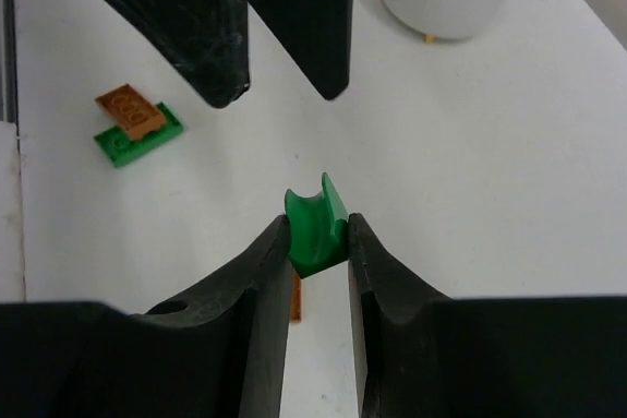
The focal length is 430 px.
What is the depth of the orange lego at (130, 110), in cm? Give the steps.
Real size: about 3.2 cm
Edges: (117, 123), (144, 98)
Apparent size = sqrt((144 - 117)^2 + (123 - 98)^2) = 37 px
Distance from the camera = focal length * real size / apparent size = 430 * 3.2 / 37 = 37.2 cm
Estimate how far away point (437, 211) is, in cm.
38.7
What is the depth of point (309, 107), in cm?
41.8
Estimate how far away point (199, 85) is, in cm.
12.1
